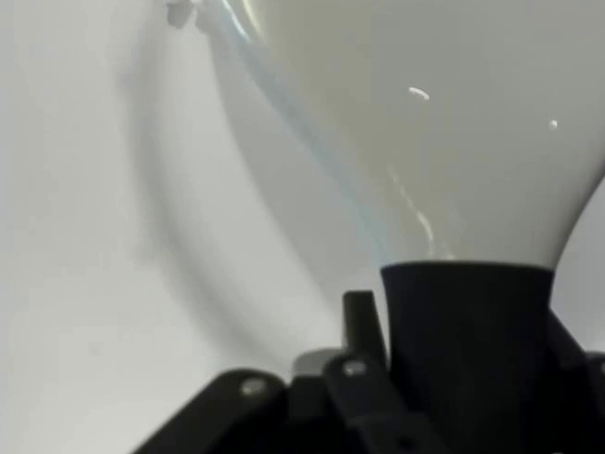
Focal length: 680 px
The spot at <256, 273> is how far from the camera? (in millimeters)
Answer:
249 millimeters
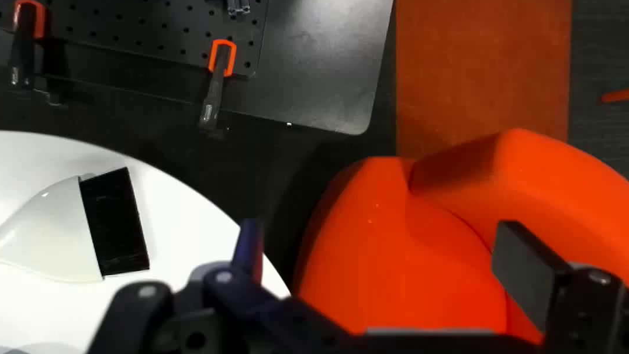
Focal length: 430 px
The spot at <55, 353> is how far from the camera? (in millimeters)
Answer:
592 millimeters
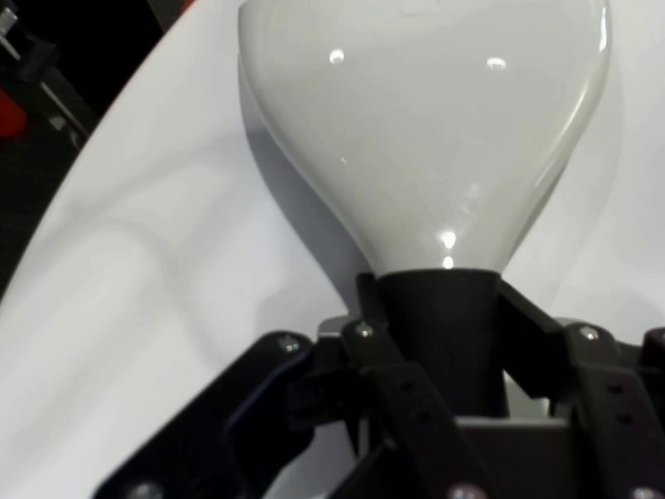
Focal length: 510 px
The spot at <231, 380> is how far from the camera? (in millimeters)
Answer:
106 millimeters
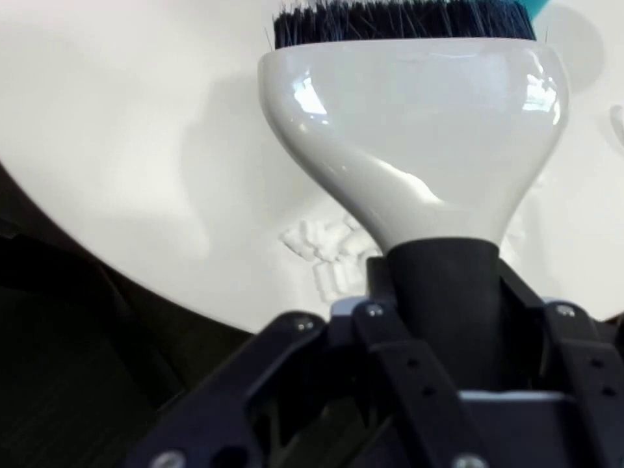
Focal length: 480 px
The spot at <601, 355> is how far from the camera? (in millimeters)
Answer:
95 millimeters
